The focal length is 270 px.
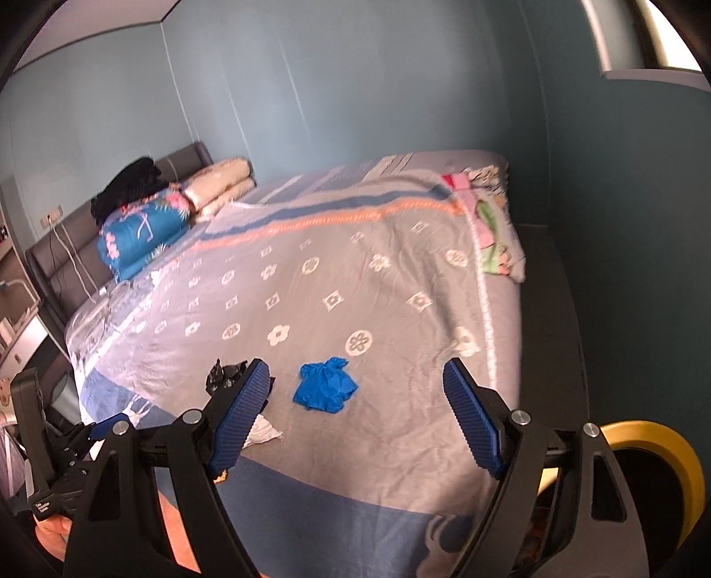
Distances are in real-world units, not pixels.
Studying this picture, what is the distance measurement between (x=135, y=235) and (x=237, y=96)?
4.252 ft

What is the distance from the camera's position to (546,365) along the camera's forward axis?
716 millimetres

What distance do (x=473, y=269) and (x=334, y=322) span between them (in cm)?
25.5

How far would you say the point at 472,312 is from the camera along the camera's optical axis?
0.371 metres

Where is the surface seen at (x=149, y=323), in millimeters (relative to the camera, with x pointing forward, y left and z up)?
(668, 648, -108)

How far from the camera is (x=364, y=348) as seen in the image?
1.289 ft

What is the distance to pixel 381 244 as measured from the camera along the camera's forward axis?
0.580 m

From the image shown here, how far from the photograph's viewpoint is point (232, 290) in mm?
647

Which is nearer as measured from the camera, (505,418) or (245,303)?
(505,418)

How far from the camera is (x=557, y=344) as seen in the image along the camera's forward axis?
0.754 metres

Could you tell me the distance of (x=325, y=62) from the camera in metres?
1.226

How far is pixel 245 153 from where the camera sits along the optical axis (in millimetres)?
1885

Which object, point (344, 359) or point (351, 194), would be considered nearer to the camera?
point (344, 359)

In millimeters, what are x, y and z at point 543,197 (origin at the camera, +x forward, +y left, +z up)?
(1245, -1070, 522)

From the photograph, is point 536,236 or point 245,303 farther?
point 536,236

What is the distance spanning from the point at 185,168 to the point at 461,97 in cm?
219.2

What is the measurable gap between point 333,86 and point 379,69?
30.9cm

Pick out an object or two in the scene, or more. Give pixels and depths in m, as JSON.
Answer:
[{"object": "floral cloth", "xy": [493, 235], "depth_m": 0.517}, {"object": "black wrappers", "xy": [226, 376], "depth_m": 0.374}, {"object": "blue glove", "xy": [324, 384], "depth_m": 0.325}, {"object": "tissue", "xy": [264, 429], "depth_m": 0.301}, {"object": "dark floor strip", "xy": [551, 289], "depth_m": 0.952}]
